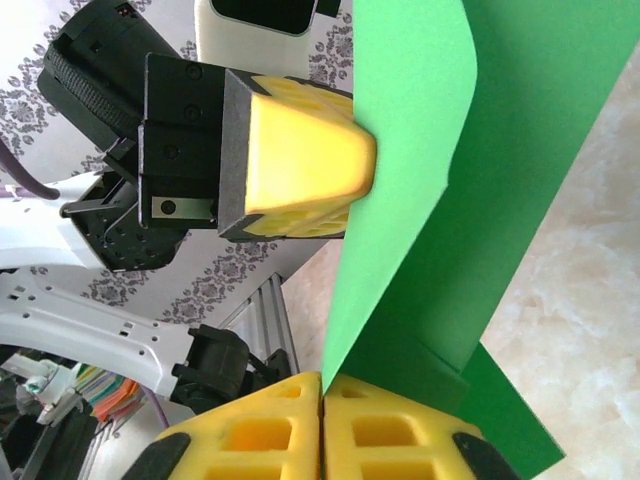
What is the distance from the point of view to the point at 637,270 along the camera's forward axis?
0.995 feet

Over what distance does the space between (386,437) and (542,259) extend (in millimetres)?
357

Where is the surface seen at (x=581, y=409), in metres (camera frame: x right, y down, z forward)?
(0.183, 0.115, 0.272)

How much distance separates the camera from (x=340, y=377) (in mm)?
86

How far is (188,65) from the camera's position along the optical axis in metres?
0.14

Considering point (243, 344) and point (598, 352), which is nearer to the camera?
point (598, 352)

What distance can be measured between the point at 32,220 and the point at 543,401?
0.39 metres

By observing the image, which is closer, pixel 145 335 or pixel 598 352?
pixel 598 352

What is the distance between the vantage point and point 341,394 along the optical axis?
0.257 ft

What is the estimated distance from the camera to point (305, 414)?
7.0 cm

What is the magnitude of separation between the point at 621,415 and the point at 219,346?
353 mm

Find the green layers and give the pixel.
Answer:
(440, 200)

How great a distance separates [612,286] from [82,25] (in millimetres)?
393

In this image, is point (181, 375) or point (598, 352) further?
point (181, 375)

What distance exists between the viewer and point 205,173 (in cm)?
15.9

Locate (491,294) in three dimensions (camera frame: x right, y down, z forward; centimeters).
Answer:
(4.0, 1.2, 9.1)

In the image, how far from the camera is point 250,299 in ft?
2.52

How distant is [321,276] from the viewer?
63.4 centimetres
